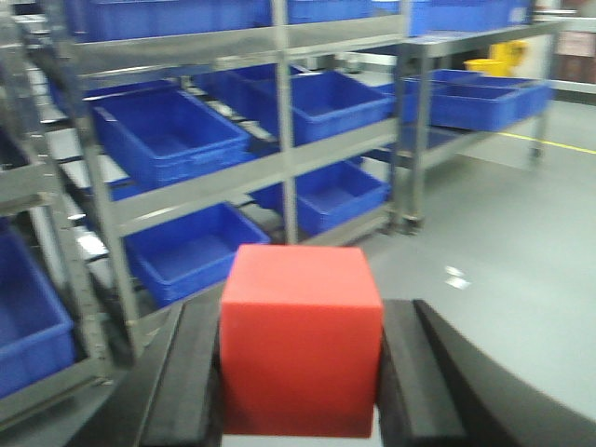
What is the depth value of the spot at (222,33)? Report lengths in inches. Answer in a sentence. Seen from the camera, the spot at (222,33) lies at a depth of 50.8 in.
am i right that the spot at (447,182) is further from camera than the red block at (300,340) yes
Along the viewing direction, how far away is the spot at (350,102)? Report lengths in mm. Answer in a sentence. From where the picture was taken, the spot at (350,102) is about 2157 mm away.
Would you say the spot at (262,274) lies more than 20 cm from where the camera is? no
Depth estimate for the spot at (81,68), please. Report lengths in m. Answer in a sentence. The spot at (81,68) sits 1.089 m from the camera.
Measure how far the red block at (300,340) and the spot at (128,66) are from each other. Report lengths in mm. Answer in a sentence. Measured in 3D, the distance from the red block at (300,340) to the spot at (128,66) is 1203 mm.
